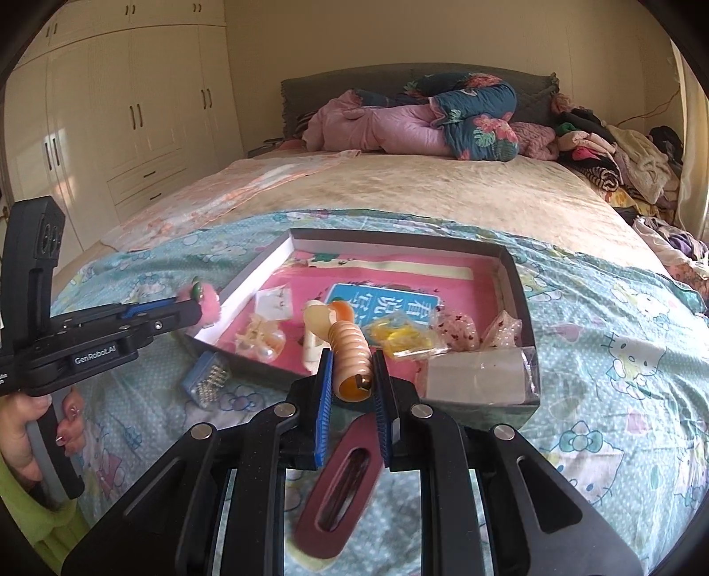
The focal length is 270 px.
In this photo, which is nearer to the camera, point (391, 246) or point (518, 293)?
point (518, 293)

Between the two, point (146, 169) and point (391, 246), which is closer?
point (391, 246)

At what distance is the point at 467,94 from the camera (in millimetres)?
904

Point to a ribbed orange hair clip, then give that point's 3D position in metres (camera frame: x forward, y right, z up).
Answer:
[349, 349], at (0.119, -0.001, -0.026)

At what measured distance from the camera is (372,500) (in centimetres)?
13.1

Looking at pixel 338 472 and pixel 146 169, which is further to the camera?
pixel 146 169

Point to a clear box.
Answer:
(479, 377)

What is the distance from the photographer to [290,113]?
1.88m

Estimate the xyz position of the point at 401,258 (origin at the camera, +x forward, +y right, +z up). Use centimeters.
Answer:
(34.8, 6.4, 4.2)

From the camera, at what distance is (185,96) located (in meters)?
1.62

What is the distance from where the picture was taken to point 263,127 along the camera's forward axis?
225.9 centimetres

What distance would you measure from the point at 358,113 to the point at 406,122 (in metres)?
0.29

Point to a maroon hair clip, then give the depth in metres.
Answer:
(341, 483), 0.133 metres

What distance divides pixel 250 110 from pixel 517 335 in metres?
2.98

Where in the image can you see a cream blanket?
(399, 195)

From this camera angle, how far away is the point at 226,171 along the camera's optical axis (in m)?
1.26

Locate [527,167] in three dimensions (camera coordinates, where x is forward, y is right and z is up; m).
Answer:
(0.884, 0.738, 0.520)

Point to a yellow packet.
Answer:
(401, 334)

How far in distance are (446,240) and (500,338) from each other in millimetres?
171

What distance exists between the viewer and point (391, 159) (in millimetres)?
984

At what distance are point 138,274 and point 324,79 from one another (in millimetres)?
2059

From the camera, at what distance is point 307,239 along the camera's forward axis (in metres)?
0.39
